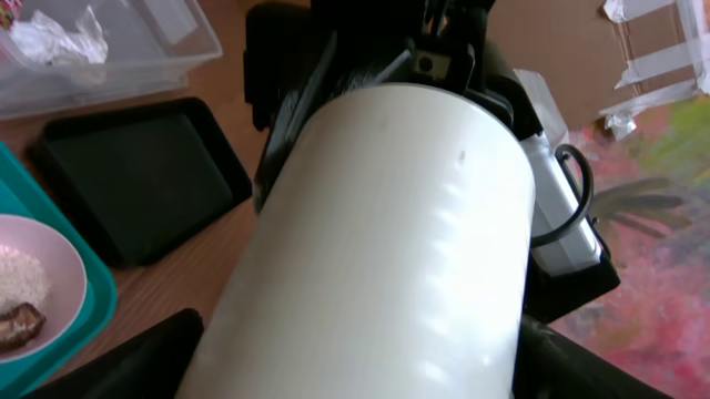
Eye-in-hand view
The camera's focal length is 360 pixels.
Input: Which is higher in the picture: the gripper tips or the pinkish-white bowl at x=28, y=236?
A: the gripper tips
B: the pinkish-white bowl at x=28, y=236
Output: B
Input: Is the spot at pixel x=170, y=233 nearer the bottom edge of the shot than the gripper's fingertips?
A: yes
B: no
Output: B
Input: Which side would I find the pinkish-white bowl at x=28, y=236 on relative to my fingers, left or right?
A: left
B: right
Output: A
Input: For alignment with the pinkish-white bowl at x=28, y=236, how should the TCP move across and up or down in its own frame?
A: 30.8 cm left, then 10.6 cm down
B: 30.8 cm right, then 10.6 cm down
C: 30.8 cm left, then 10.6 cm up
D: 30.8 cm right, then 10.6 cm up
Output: A
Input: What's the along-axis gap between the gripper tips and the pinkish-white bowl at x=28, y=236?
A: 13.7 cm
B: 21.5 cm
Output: B
